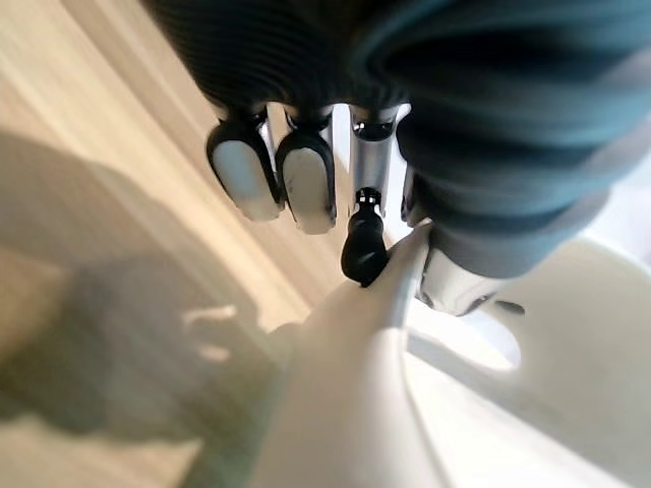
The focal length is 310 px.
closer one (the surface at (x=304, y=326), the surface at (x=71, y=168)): the surface at (x=71, y=168)
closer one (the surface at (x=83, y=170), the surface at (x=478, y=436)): the surface at (x=83, y=170)
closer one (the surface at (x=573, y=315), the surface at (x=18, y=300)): the surface at (x=18, y=300)
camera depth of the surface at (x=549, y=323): 16 cm
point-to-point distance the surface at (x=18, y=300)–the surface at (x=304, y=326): 9 cm
